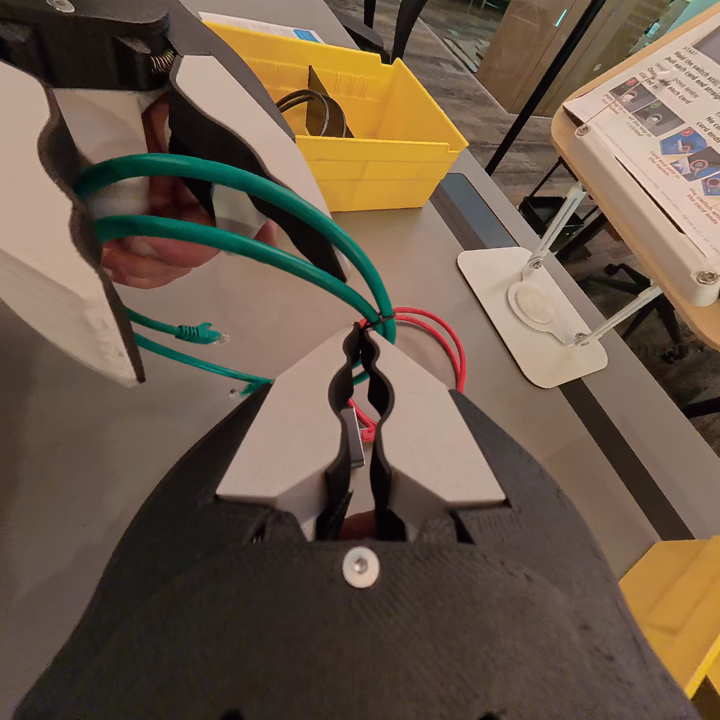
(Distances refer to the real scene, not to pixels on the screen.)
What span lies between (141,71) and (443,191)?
0.508 meters

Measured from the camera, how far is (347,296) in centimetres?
12.0

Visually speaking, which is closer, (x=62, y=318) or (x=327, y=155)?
(x=62, y=318)

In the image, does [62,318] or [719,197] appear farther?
[719,197]

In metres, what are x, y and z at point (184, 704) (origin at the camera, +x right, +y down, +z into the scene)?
(-0.021, 0.042, 0.037)

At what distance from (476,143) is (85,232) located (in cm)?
286.0

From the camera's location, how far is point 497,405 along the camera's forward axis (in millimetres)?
346

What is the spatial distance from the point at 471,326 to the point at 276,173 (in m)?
0.336

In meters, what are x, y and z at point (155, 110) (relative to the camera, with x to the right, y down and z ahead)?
(-0.080, -0.097, 0.117)

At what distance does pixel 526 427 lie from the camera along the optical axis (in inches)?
13.48

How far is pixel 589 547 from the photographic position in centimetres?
5.6

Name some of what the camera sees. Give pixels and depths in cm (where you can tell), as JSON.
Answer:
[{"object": "green cord", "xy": [233, 241]}, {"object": "black tie", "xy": [380, 320]}, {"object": "tilted instruction board", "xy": [662, 156], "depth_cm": 28.0}]

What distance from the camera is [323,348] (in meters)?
0.114

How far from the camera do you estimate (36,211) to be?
0.067 meters

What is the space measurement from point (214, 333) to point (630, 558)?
1.435ft

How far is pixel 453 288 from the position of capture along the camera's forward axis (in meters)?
0.414

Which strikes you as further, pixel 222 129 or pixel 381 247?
pixel 381 247

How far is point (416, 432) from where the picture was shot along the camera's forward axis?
0.079m
